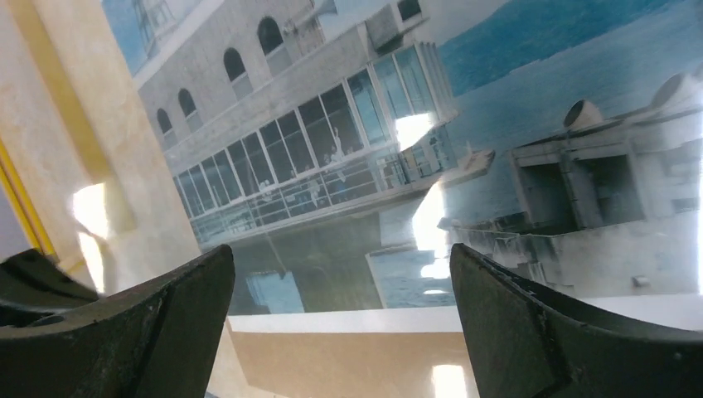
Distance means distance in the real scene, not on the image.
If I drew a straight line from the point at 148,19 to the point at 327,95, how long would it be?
0.167 m

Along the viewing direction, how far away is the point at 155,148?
0.303 m

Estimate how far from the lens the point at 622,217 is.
0.129 m

